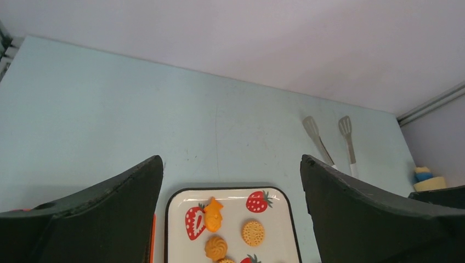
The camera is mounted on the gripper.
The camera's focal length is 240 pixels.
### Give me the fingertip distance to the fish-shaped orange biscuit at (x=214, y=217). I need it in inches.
13.0in.

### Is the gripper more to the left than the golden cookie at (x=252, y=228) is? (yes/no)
Yes.

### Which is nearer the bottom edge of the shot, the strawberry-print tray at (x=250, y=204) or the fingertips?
The strawberry-print tray at (x=250, y=204).

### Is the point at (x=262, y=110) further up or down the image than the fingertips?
Up.

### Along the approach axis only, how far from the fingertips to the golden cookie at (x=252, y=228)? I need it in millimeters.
68mm.

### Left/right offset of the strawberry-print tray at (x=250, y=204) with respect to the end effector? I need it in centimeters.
Right 3.9cm.

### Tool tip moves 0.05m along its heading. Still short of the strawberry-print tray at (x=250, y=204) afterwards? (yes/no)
Yes.

